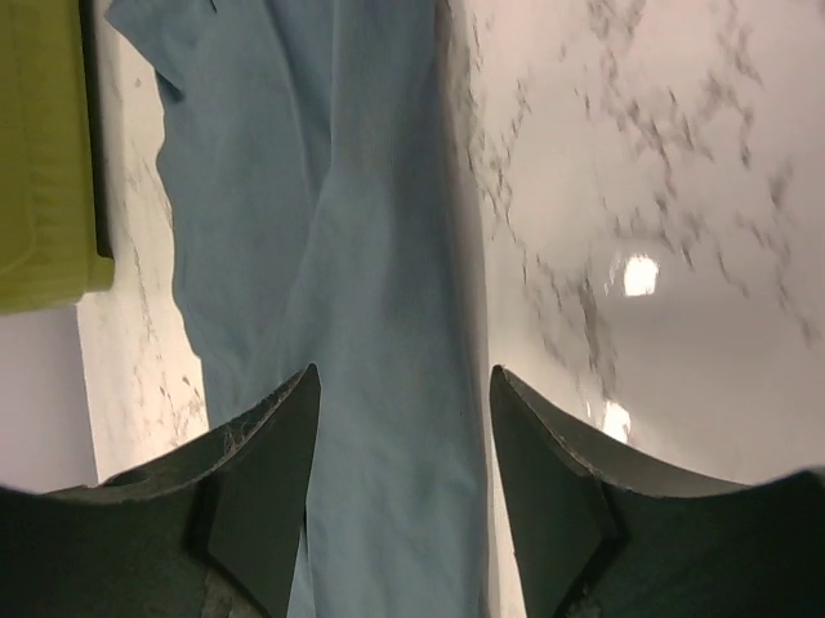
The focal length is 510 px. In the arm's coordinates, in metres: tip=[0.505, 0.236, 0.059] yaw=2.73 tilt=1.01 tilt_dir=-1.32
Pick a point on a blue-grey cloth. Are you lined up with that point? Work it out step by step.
Blue-grey cloth: pixel (302, 166)
Where the gripper would land if it went straight down: (486, 357)
Error right in the image: about -0.103 m
Error up in the image: about 0.076 m
Image right, in the arm's axes = (cos(yaw), sin(yaw)) = (cos(2.73), sin(2.73)) = (-0.916, 0.400)
Image up, in the arm's axes = (-sin(yaw), cos(yaw)) = (-0.400, -0.916)
Move = error right * image right + error up * image up = -0.103 * (-0.916, 0.400) + 0.076 * (-0.400, -0.916) = (0.064, -0.111) m
New position = tip + move = (0.505, 0.236) + (0.064, -0.111) = (0.569, 0.125) m
Distance to move = sqrt(0.064^2 + (-0.111)^2) = 0.128 m
Lined up (within 0.02 m)? 0.128 >= 0.02, so no
